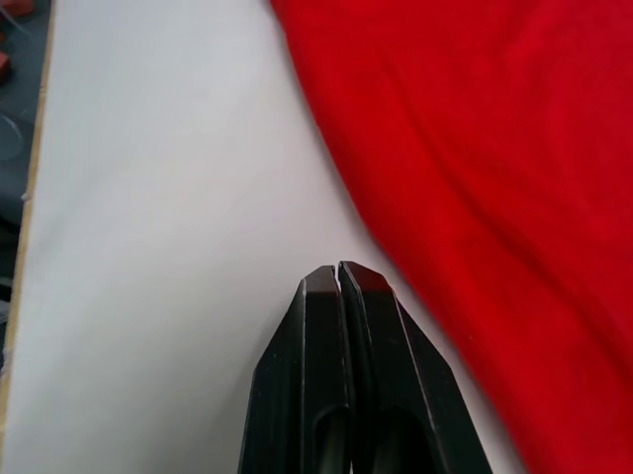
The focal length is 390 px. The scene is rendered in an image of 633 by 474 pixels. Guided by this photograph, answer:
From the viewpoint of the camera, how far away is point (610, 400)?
0.314 feet

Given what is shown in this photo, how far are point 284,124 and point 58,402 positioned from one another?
0.108m

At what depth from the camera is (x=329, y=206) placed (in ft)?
0.405

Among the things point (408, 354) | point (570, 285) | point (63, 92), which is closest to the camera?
point (408, 354)

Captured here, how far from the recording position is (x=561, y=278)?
10.9 centimetres

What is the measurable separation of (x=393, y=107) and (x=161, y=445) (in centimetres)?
13.2

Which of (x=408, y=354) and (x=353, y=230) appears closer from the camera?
(x=408, y=354)

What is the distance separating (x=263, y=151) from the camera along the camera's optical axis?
0.447ft

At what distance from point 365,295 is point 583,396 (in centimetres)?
6.8

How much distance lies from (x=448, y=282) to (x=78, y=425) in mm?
100

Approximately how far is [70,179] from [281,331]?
99 millimetres

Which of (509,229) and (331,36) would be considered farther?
(331,36)

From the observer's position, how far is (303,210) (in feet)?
0.404

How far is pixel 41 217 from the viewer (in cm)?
11.8

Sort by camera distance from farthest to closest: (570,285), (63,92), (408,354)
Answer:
(63,92)
(570,285)
(408,354)

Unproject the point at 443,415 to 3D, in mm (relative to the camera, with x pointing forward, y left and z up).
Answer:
(57, -19, -27)

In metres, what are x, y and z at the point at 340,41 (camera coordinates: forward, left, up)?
(0.168, -0.010, 0.084)

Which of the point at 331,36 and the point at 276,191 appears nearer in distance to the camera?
the point at 276,191

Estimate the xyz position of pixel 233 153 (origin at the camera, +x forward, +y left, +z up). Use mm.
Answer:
(136, 29, 28)

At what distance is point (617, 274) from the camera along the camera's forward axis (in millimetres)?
112

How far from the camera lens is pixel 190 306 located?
4.20 inches

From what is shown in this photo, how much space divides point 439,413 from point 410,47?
0.523ft

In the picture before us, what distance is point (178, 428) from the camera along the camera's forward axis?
0.091 meters
